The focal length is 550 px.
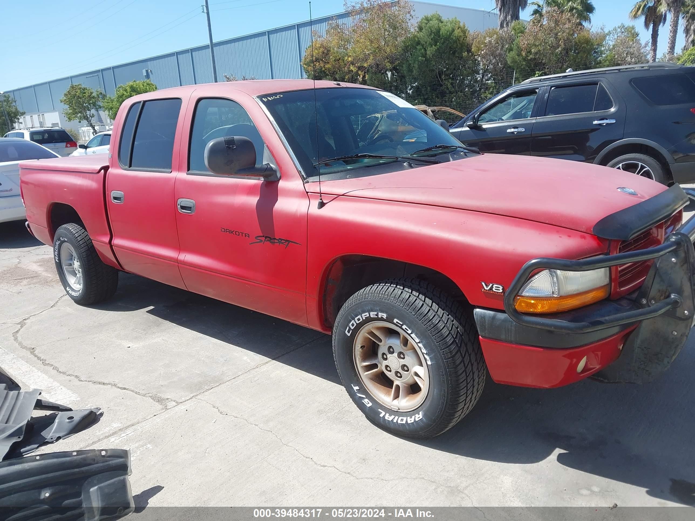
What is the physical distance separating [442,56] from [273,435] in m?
20.9

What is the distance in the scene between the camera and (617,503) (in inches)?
95.5

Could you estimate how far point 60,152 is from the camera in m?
20.1

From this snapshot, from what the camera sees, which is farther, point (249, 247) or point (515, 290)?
point (249, 247)

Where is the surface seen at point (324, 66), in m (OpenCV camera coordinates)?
(-0.94, -7.92, 22.47)

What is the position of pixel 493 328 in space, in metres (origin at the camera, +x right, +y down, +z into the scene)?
(0.65, 0.30, 2.45)

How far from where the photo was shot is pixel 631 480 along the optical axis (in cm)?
257

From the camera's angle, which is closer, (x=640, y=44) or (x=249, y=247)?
(x=249, y=247)

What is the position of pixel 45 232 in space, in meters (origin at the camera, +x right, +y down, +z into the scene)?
(-2.99, -0.28, 5.46)

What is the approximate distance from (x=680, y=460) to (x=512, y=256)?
55.0 inches

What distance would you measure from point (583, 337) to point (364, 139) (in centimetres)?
188

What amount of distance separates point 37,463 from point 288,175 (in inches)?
74.9

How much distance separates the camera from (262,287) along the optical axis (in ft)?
11.3

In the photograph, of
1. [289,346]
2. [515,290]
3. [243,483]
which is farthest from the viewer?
[289,346]

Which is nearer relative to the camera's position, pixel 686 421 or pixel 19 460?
pixel 19 460

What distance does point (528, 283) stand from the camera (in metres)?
2.33

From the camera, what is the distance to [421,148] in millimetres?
3703

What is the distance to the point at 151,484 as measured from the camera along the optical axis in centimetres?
275

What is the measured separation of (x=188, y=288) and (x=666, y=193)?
3186mm

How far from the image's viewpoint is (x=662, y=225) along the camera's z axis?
2865mm

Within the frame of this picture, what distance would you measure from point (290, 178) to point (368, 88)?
138 centimetres

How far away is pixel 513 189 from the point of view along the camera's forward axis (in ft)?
8.93

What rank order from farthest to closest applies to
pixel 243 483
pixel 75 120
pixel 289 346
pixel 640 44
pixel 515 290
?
pixel 75 120
pixel 640 44
pixel 289 346
pixel 243 483
pixel 515 290
